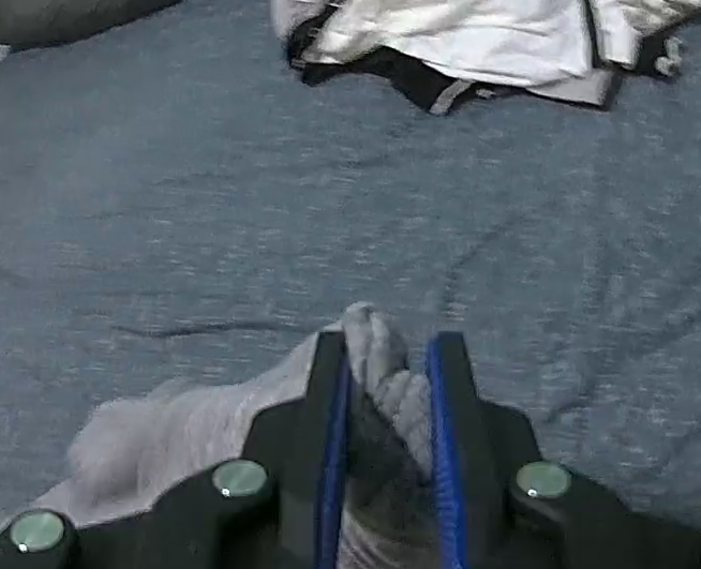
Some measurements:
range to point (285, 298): 53 centimeters
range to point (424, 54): 58 centimeters
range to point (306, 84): 69 centimeters
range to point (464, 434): 10 centimeters
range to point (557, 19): 52 centimeters
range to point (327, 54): 65 centimeters
